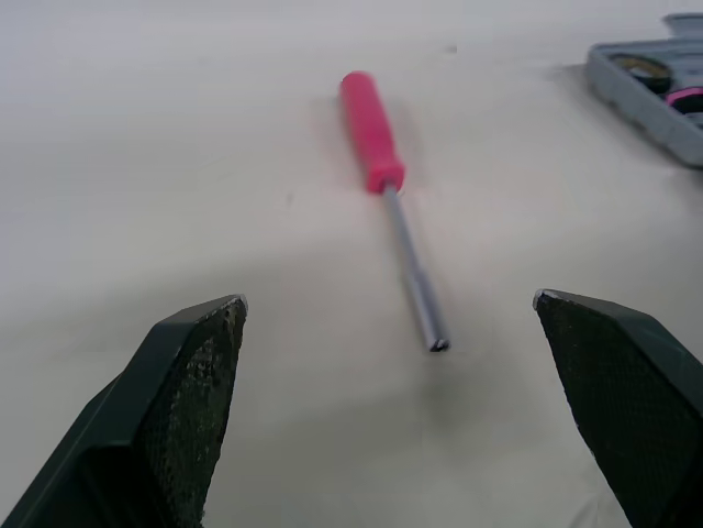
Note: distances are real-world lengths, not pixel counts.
How far is the spot at pixel (624,479) from the spot at pixel (179,318)? No need to be exact.
8cm
what is distance of the spot at pixel (411,344) to the camera
No need to be exact.
15cm
Now find how far the spot at pixel (160,362) is from the spot at pixel (445,263). No need to be exact.
13cm
Next: the spot at pixel (160,362) or the spot at pixel (388,187), which is closer to the camera?
the spot at pixel (160,362)
